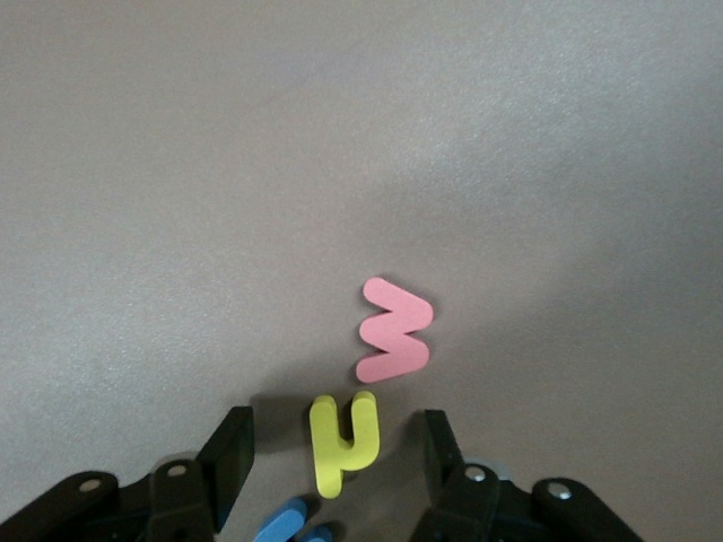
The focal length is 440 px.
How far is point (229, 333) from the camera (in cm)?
15.6
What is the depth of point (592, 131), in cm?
15.3
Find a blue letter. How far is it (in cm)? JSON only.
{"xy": [285, 524], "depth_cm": 15.0}
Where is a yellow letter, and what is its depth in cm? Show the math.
Location: (342, 443)
Edge pixels: (312, 448), (380, 441)
Size in pixels = sqrt((380 - 312)**2 + (448 - 441)**2) = 68 px
True size ~ 2.4 cm
Depth = focal length * true size / size in pixels = 440 * 2.4 / 68 = 15.5 cm
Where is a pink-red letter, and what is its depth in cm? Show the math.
Location: (394, 329)
Edge pixels: (391, 377), (399, 287)
Size in pixels = sqrt((399 - 391)**2 + (377 - 287)**2) = 90 px
True size ~ 3.1 cm
Depth = focal length * true size / size in pixels = 440 * 3.1 / 90 = 15.2 cm
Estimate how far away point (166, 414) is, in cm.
15.7
